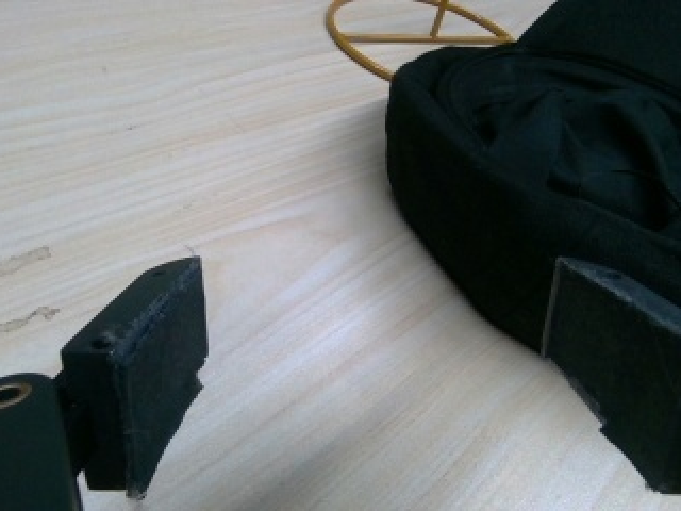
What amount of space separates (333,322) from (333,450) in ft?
0.15

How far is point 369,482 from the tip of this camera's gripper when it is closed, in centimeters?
6.8

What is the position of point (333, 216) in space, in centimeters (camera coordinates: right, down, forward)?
(-0.4, -1.8, 21.3)

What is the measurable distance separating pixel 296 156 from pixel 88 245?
10.6cm

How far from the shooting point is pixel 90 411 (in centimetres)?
6.5

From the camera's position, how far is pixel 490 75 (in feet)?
0.83

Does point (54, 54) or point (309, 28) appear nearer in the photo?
point (54, 54)

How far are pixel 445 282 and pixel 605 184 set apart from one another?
0.09m

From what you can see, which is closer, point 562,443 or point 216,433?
point 216,433

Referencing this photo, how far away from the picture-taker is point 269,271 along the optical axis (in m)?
0.18

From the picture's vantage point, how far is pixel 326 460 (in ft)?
0.47

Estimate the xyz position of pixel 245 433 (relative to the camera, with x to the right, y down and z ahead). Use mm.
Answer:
(-30, 55, 143)

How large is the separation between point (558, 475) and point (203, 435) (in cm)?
11.8

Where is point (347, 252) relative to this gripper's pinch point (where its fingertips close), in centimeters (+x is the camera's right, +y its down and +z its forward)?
(-0.5, -0.9, 8.7)

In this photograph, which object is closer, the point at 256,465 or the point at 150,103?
the point at 256,465

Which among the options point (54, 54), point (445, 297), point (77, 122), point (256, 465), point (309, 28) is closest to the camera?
point (256, 465)

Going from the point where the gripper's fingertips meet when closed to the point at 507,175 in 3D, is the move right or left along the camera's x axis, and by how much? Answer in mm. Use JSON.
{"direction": "right", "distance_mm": 52}

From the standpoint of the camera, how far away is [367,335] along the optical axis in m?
0.18

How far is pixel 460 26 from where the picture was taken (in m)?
0.39

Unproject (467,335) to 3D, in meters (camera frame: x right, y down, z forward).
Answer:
(0.051, 0.032, 0.185)

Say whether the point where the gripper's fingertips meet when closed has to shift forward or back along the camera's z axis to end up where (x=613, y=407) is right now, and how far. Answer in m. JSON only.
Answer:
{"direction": "back", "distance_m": 0.034}

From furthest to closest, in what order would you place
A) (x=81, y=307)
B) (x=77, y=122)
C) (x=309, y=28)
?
1. (x=309, y=28)
2. (x=77, y=122)
3. (x=81, y=307)

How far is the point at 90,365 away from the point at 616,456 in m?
0.18

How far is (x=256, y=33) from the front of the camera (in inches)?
12.17

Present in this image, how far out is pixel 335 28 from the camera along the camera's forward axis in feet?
1.07

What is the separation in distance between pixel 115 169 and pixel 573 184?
0.681 ft

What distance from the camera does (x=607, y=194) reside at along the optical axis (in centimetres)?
21.1
